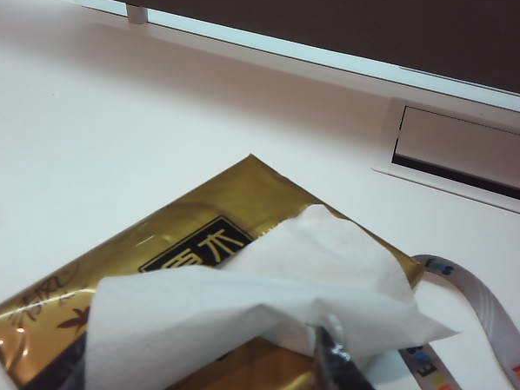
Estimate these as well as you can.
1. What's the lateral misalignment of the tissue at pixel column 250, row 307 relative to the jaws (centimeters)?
1.0 cm to the right.
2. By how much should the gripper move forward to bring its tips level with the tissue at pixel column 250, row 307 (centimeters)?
1.1 cm.
